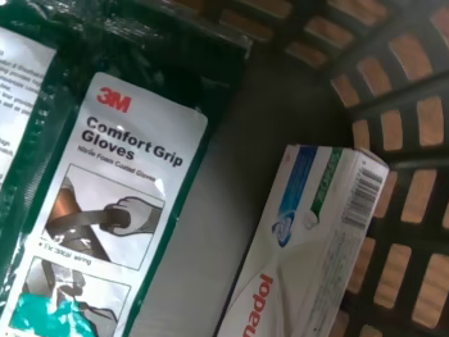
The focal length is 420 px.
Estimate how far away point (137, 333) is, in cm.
22.5
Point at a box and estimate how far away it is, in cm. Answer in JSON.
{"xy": [308, 238], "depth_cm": 19.3}
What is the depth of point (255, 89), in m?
0.217
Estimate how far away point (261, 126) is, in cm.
22.1
